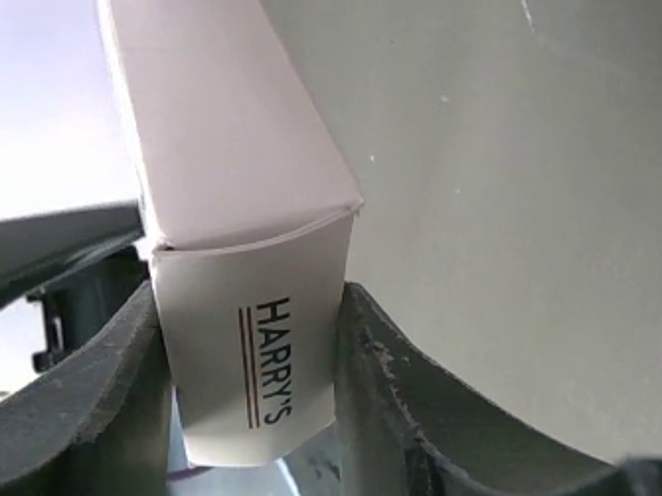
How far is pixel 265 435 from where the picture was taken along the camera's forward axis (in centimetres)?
14.5

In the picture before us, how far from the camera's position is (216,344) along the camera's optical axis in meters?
0.125

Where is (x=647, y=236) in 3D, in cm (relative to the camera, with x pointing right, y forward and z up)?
(9.8, 24.9, 0.4)

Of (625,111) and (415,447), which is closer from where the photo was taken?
(415,447)

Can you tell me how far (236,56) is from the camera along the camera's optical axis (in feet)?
0.464

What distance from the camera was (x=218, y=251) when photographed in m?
0.112

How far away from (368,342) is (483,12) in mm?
227

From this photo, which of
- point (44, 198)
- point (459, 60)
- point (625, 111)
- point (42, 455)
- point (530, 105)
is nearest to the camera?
point (42, 455)

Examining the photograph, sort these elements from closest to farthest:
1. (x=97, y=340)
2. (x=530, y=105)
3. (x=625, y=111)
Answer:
1. (x=97, y=340)
2. (x=625, y=111)
3. (x=530, y=105)

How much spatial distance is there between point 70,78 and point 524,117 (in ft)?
1.857

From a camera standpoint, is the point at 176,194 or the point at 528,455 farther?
the point at 176,194

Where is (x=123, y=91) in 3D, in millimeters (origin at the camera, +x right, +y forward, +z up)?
(-38, 138, 29)

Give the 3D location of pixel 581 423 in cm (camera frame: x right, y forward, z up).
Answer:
(8.9, 28.7, -6.2)

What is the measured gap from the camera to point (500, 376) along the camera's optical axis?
0.326 metres

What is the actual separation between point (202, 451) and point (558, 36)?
0.198 meters

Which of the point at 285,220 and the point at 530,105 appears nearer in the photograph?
the point at 285,220

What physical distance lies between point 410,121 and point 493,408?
28.3cm

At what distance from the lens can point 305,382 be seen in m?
0.139

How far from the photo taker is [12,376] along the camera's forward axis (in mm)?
497

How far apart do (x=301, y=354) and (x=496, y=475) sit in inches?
2.74

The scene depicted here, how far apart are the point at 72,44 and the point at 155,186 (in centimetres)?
67.2

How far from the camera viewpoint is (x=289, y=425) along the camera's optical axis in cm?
14.5

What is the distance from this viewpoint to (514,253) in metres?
0.308
